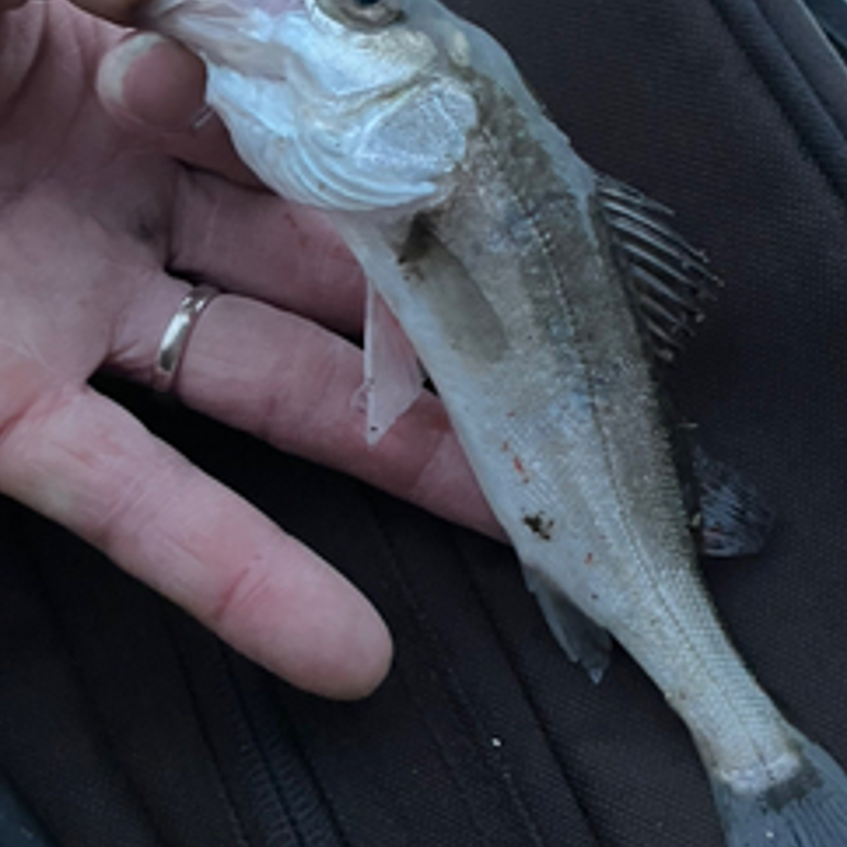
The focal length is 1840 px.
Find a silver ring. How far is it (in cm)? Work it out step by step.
Pixel: (180, 337)
Endpoints: (155, 386), (204, 288)
Size in the image = sqrt((204 - 155)**2 + (386 - 288)**2) = 110 px
Physical size ~ 1.9 cm
Distance = focal length * physical size / size in the image = 1840 * 1.9 / 110 = 31.8 cm
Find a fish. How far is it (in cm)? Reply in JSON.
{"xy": [533, 365], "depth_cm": 30.4}
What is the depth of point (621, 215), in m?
0.304
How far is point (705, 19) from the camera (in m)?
0.309
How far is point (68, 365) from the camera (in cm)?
31.0
